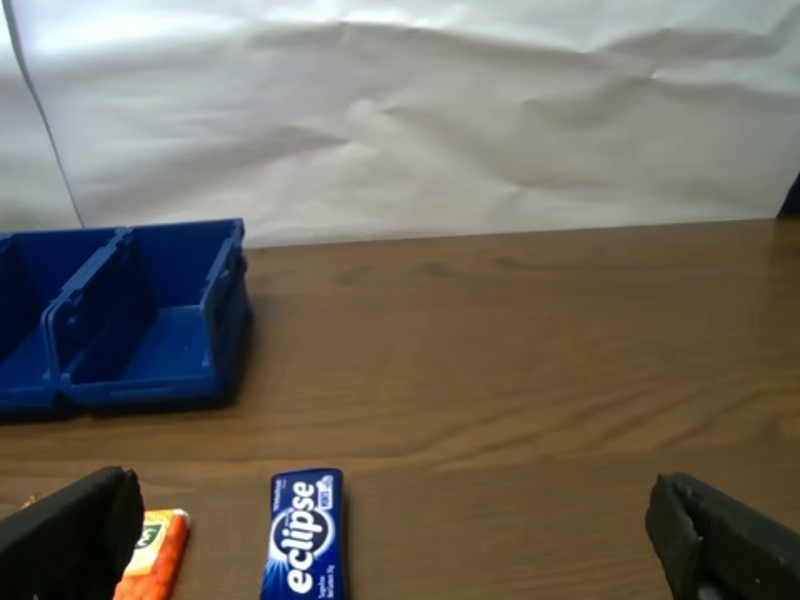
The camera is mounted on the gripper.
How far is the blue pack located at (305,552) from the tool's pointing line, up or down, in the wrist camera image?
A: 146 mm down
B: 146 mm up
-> A
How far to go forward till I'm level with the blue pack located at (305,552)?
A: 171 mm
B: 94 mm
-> B
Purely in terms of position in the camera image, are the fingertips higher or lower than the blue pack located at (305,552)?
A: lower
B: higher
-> B
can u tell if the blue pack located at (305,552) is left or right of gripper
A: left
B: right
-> A
